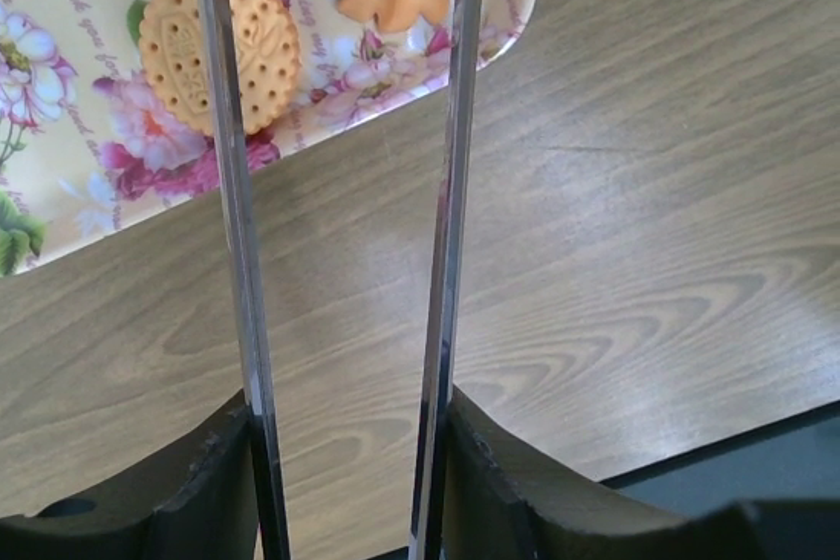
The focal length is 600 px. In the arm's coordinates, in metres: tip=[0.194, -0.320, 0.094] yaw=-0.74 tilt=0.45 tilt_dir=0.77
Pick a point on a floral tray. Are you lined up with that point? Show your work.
Floral tray: pixel (19, 140)
Spot straight below the gripper: (344, 278)
Offset right in the image ≈ -0.107 m
Offset up in the image ≈ 0.052 m
Image right, in the arm's axes = (cos(yaw), sin(yaw)) = (cos(-0.74), sin(-0.74)) = (0.738, -0.674)
Image up, in the arm's axes = (-sin(yaw), cos(yaw)) = (0.674, 0.738)
Move = offset right · image right + offset up · image up = -0.107 · (0.738, -0.674) + 0.052 · (0.674, 0.738) = (-0.044, 0.110) m
Goal = tip + move = (0.194, -0.320) + (-0.044, 0.110) = (0.150, -0.210) m
Length of the move = √((-0.044)² + 0.110²) = 0.118 m
Lined up (within 0.02 m)? 0.118 ≥ 0.02, so no
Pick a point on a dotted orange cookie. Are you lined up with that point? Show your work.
Dotted orange cookie: pixel (172, 32)
Spot straight below the gripper: (344, 278)
Offset right in the image ≈ -0.049 m
Offset up in the image ≈ 0.084 m
Image right, in the arm's axes = (cos(yaw), sin(yaw)) = (cos(-0.74), sin(-0.74)) = (0.738, -0.674)
Image up, in the arm's axes = (-sin(yaw), cos(yaw)) = (0.674, 0.738)
Move = offset right · image right + offset up · image up = -0.049 · (0.738, -0.674) + 0.084 · (0.674, 0.738) = (0.020, 0.095) m
Goal = tip + move = (0.194, -0.320) + (0.020, 0.095) = (0.214, -0.225) m
Length of the move = √(0.020² + 0.095²) = 0.097 m
Lined up (within 0.02 m)? 0.097 ≥ 0.02, so no
